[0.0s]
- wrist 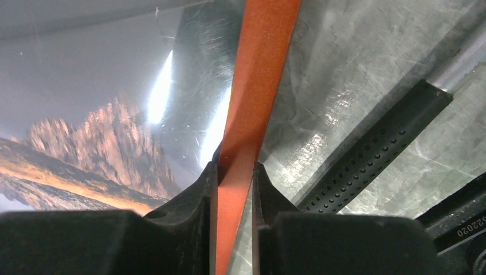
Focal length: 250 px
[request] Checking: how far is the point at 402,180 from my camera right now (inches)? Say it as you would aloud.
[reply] six inches
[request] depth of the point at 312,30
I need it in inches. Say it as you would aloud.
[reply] four inches
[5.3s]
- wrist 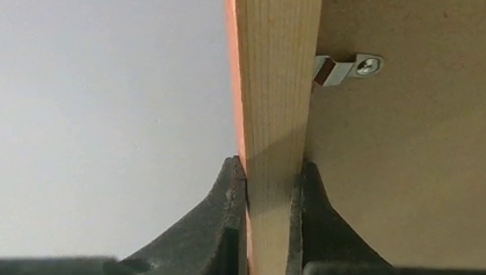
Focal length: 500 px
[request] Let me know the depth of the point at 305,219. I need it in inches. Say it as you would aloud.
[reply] four inches
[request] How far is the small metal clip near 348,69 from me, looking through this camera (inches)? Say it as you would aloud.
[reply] five inches
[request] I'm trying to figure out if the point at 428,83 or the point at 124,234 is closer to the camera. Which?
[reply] the point at 428,83
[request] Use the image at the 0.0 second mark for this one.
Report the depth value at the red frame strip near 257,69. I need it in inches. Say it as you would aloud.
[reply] four inches
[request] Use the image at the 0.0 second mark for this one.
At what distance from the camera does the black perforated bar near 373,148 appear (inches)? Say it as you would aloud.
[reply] five inches
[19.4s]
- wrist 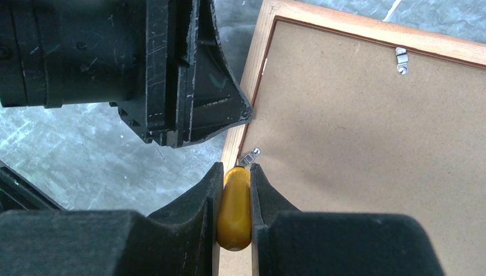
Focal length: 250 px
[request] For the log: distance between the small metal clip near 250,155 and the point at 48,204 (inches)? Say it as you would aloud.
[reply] ten inches
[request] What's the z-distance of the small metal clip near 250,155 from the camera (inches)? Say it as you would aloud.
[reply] nine inches
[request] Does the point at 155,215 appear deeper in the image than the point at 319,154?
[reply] no
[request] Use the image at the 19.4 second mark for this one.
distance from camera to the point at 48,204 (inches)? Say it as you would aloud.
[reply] eleven inches
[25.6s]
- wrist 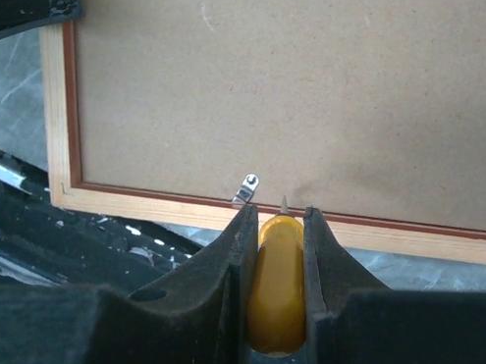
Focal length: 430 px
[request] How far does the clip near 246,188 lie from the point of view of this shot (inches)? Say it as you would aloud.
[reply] ten inches
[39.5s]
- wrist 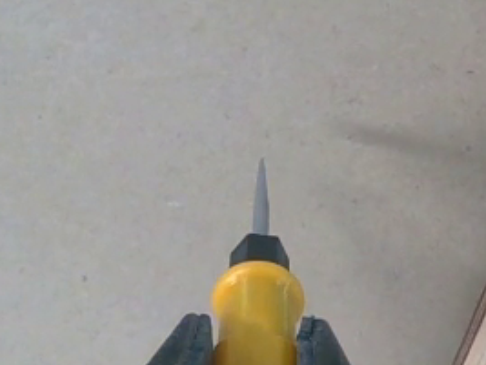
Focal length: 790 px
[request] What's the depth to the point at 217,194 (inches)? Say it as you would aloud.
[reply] ten inches
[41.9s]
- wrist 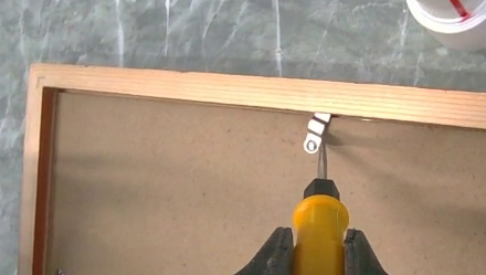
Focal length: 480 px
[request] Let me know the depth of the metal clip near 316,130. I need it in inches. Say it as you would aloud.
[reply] nine inches
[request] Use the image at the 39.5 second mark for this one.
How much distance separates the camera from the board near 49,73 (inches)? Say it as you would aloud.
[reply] eleven inches
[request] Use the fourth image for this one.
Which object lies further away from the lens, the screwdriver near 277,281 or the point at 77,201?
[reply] the point at 77,201
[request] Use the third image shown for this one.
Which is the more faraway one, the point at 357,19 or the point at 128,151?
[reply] the point at 128,151
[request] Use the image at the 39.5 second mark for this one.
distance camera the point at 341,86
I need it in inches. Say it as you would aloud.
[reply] ten inches
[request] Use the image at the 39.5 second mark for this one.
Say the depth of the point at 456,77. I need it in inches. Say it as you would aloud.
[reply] ten inches
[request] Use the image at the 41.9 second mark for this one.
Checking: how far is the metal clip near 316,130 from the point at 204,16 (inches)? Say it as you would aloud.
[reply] four inches
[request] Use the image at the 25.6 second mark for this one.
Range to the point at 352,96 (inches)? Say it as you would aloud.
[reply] nine inches
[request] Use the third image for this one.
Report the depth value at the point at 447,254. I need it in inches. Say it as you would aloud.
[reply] eight inches
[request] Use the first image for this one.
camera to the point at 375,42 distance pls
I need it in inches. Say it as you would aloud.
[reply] four inches
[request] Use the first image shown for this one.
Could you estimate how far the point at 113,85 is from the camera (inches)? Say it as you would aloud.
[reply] six inches
